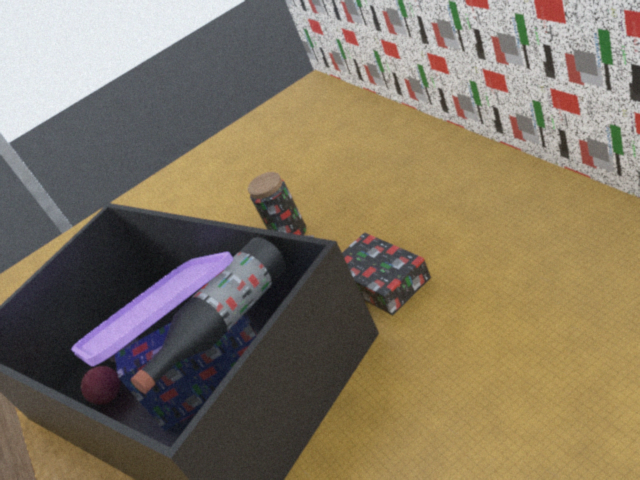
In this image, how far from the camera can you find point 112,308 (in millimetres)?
1472

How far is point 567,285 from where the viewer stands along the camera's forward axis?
1132 millimetres

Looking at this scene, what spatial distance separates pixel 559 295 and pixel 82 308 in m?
0.919

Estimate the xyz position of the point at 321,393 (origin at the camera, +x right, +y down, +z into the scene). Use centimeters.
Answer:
(0.2, 24.1, 109.4)

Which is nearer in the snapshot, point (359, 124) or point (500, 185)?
point (500, 185)

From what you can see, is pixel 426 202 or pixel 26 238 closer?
pixel 426 202

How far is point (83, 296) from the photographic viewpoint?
55.68 inches

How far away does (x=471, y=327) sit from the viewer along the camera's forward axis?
1138 millimetres

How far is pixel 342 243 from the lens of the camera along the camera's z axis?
142.5cm

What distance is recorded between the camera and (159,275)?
1540mm

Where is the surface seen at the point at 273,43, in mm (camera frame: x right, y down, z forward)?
(-322, -1362, 4826)

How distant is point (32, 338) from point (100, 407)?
19.0 cm

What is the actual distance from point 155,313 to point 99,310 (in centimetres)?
46.6

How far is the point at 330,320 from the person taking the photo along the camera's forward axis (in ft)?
3.567

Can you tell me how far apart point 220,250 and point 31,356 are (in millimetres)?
429

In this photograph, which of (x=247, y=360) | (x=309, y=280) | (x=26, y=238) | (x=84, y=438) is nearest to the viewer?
(x=247, y=360)

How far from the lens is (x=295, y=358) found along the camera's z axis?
3.386ft

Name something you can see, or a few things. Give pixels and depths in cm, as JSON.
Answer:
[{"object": "ball", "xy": [100, 385], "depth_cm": 127.4}, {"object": "box", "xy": [385, 272], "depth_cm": 123.3}]
